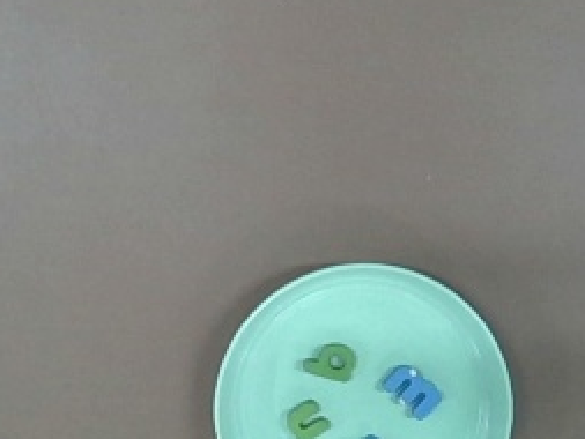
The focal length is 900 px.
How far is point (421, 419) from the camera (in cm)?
62.2
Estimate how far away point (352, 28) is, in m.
0.62
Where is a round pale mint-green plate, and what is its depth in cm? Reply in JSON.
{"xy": [445, 433], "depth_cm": 62.3}
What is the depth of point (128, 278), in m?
0.62
